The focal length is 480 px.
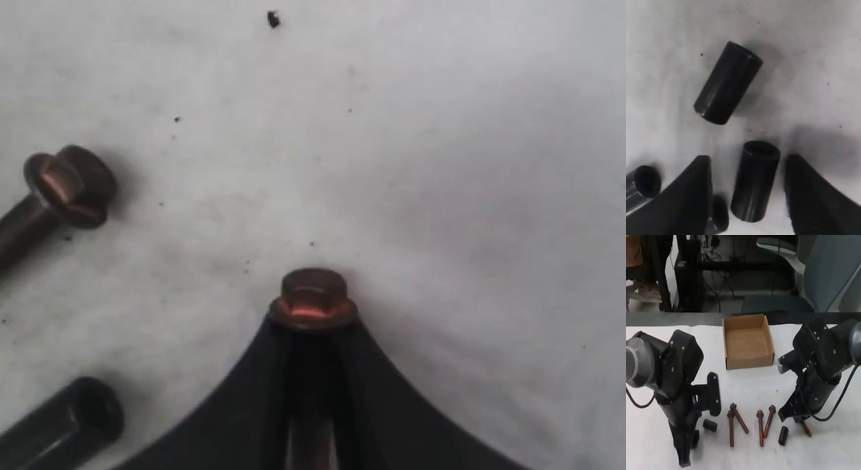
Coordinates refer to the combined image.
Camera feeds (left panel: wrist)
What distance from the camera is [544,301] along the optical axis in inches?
4.91

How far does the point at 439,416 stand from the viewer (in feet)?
0.24

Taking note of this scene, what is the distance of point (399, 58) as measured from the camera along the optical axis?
11.8cm

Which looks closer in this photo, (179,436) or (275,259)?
(179,436)

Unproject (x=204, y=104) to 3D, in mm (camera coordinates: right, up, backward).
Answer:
(-27, 27, -118)

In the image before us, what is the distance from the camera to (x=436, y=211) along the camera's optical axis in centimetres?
12.2

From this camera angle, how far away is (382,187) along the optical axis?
121 mm

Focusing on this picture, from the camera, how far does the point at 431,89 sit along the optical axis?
11.8 cm

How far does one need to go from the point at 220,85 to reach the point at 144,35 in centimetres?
2.1

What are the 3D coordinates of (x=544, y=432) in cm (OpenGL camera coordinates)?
(6.2, -5.8, -12.9)

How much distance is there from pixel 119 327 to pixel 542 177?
0.375 feet

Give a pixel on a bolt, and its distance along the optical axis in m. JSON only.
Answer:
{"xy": [313, 298], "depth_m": 0.107}

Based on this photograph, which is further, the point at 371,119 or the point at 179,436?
the point at 371,119

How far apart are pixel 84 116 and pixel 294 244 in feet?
0.20

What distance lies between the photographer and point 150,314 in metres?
0.12

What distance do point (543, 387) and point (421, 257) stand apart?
4.8 centimetres

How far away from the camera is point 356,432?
0.251ft
